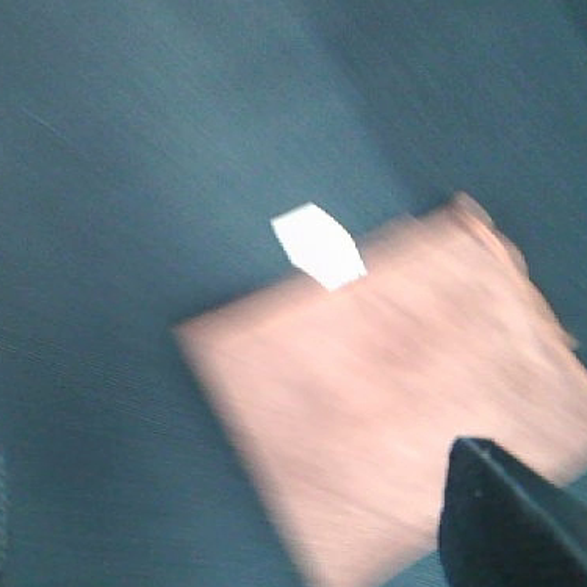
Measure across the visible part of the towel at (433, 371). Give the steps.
Actual size ≈ 20.0 cm
Edge pixels: (250, 474), (549, 308)
Apparent size = √((549 - 250)² + (474 - 308)²) = 342 px
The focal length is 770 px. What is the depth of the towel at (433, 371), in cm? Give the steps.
Distance from the camera = focal length × actual size / apparent size = 770 × 20.0 / 342 = 45.0 cm
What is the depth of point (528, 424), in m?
0.429
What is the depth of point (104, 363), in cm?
41.6
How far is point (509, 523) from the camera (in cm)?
9.8
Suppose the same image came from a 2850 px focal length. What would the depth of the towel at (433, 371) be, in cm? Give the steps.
Distance from the camera = focal length × actual size / apparent size = 2850 × 20.0 / 342 = 166.7 cm
